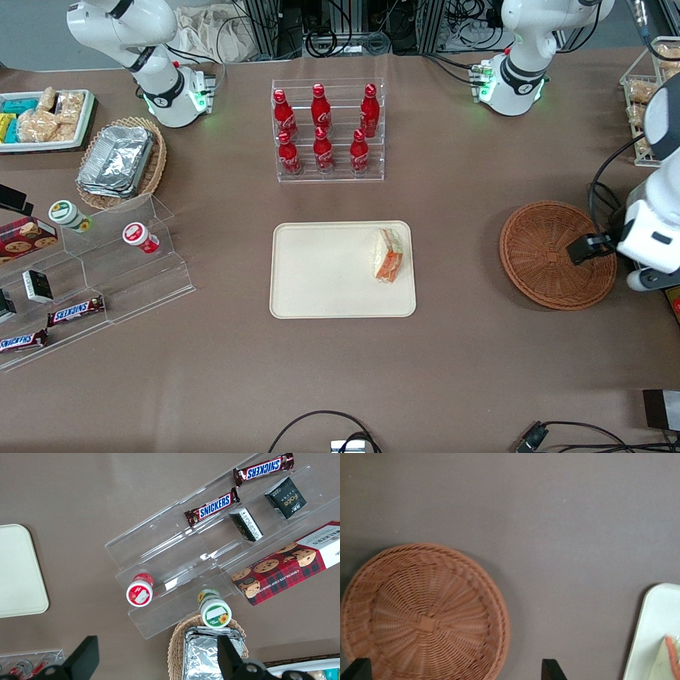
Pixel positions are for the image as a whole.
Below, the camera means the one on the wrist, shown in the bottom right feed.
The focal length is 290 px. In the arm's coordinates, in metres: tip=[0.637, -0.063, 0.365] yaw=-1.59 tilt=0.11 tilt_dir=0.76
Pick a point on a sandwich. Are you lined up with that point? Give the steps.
Sandwich: at (675, 676)
Where the gripper would land: (485, 584)
Gap right in the image ≈ 0.290 m
Gap up in the image ≈ -0.141 m
Image right, in the arm's axes = (cos(yaw), sin(yaw)) = (cos(-1.59), sin(-1.59)) = (-0.019, -1.000)
Image up, in the arm's axes = (-sin(yaw), cos(yaw)) = (1.000, -0.019)
Move = gap right · image right + gap up · image up = 0.290 · (-0.019, -1.000) + (-0.141) · (1.000, -0.019) = (-0.147, -0.287) m
New position = tip + move = (0.637, -0.063) + (-0.147, -0.287) = (0.490, -0.350) m
Distance to move = √((-0.147)² + (-0.287)²) = 0.322 m
Lined up (within 0.02 m)? 0.322 ≥ 0.02, so no
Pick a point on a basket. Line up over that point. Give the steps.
Basket: at (424, 624)
Where the gripper would land: (485, 584)
Gap right in the image ≈ -0.114 m
Gap up in the image ≈ -0.077 m
Image right, in the arm's axes = (cos(yaw), sin(yaw)) = (cos(-1.59), sin(-1.59)) = (-0.019, -1.000)
Image up, in the arm's axes = (-sin(yaw), cos(yaw)) = (1.000, -0.019)
Move = gap right · image right + gap up · image up = -0.114 · (-0.019, -1.000) + (-0.077) · (1.000, -0.019) = (-0.075, 0.115) m
New position = tip + move = (0.637, -0.063) + (-0.075, 0.115) = (0.562, 0.052) m
Distance to move = √((-0.075)² + 0.115²) = 0.137 m
Lined up before the move (within 0.02 m)? 0.137 ≥ 0.02, so no
